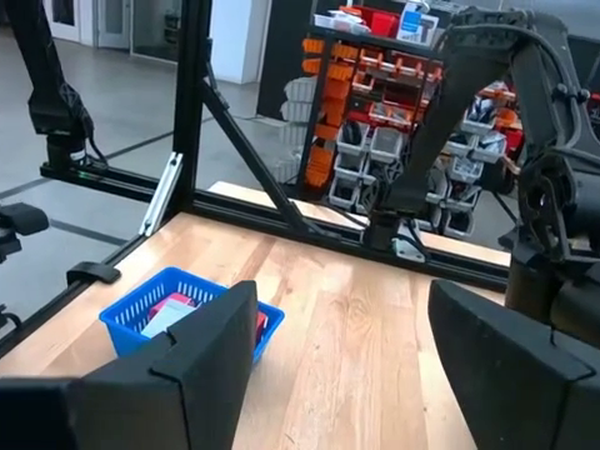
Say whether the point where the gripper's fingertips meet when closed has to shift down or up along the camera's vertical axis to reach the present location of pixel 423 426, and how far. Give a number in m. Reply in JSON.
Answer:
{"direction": "down", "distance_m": 0.184}

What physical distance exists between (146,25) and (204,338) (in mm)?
6332

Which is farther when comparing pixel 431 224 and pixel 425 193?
pixel 431 224

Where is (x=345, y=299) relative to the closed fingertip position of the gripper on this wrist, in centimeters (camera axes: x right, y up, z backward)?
(5.3, -8.7, -46.7)

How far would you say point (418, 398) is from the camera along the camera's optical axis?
17.10 inches

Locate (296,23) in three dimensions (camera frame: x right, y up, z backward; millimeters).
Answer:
(-28, 1778, -3542)

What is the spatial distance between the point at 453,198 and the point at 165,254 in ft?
6.470

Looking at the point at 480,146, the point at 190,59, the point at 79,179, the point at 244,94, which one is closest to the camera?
the point at 190,59

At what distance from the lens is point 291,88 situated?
8.889ft

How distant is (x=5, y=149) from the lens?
115.76 inches

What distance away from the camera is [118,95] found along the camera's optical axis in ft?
14.006

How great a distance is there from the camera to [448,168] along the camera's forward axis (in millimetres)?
2179

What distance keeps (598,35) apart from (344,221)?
472.5cm

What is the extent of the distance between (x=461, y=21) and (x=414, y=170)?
215 millimetres

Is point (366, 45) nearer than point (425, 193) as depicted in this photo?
No

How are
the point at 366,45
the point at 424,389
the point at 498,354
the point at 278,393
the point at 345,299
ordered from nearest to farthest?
the point at 498,354, the point at 278,393, the point at 424,389, the point at 345,299, the point at 366,45

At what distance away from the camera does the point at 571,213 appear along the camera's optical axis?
29.3cm

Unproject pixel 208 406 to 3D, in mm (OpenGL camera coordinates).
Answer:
(-16, -31, -69)

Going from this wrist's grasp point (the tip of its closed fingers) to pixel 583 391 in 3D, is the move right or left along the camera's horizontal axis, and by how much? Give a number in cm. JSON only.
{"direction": "right", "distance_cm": 2.7}

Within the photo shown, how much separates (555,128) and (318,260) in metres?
0.403

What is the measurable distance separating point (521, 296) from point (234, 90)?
5.058 m

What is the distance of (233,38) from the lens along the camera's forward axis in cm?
492.3

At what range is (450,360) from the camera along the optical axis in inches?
3.60

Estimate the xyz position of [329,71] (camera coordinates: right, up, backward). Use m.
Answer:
(0.182, 0.952, -2.503)

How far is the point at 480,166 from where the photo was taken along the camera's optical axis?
2.119 meters

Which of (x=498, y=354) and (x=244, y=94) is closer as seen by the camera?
(x=498, y=354)

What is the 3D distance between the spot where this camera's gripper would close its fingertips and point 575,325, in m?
0.252
